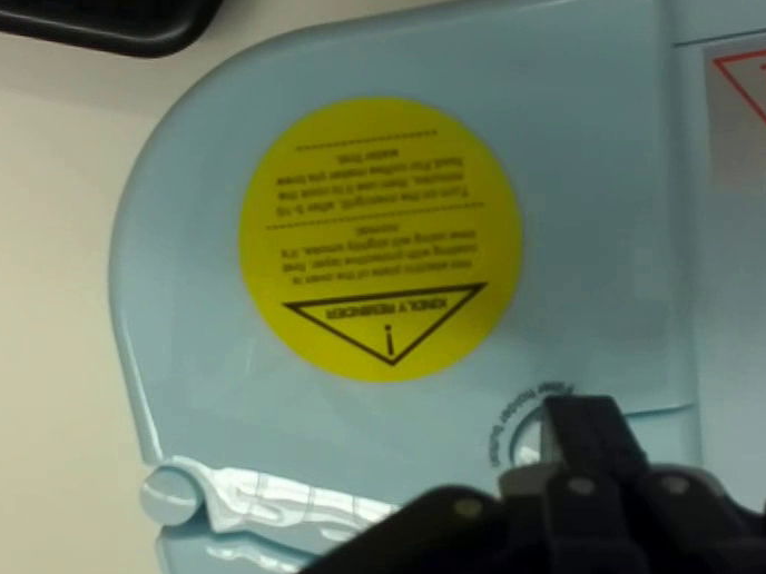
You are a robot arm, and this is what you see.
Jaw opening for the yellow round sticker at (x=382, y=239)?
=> 0.064 m
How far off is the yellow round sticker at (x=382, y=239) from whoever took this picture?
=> 0.184 m
